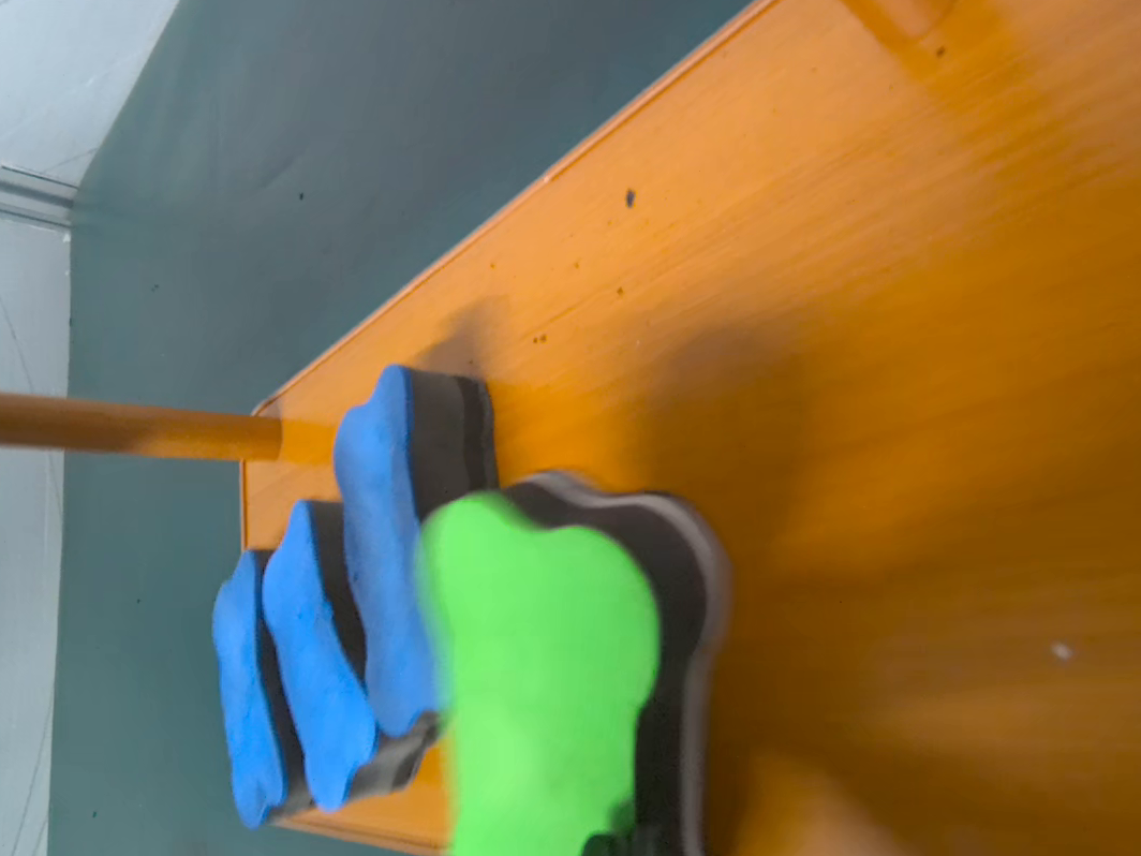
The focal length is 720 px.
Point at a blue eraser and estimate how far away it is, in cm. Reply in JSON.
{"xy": [309, 604], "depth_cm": 18.1}
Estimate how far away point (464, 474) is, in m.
0.172
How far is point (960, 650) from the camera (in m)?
0.102
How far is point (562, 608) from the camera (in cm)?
9.8
